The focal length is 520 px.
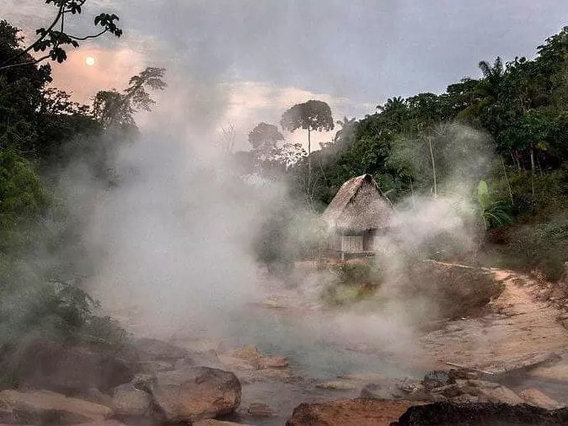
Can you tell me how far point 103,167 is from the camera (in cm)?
1505

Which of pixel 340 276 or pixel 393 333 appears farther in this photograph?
pixel 340 276

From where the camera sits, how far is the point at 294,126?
36.7 m

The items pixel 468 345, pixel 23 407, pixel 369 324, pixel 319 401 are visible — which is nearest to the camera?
pixel 23 407

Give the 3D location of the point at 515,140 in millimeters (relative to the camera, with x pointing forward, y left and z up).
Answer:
(19984, -8808, 2747)

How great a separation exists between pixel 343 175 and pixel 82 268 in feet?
60.5

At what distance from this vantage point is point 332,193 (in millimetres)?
27219

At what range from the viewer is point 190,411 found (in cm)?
600

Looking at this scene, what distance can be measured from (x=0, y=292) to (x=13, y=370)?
1123mm

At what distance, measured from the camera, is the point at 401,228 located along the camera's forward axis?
788 inches

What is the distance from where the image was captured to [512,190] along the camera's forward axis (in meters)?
20.0

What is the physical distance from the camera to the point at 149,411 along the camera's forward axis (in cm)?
595

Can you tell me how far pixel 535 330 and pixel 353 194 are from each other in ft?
36.8

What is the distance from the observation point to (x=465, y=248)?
16.7 m

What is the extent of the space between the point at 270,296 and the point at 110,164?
6240mm

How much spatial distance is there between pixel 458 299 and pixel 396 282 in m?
2.26

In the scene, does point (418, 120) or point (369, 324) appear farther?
point (418, 120)

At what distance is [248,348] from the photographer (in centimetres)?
946

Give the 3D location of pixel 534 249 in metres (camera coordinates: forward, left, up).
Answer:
(13.79, -6.60, -0.96)

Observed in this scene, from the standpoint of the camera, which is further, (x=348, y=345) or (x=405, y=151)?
(x=405, y=151)

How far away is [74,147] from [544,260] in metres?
14.5

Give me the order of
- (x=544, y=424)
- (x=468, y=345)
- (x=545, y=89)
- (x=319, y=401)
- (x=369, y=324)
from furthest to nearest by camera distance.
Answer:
1. (x=545, y=89)
2. (x=369, y=324)
3. (x=468, y=345)
4. (x=319, y=401)
5. (x=544, y=424)

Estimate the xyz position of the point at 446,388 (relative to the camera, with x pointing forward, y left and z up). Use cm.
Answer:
(708, -219, -236)
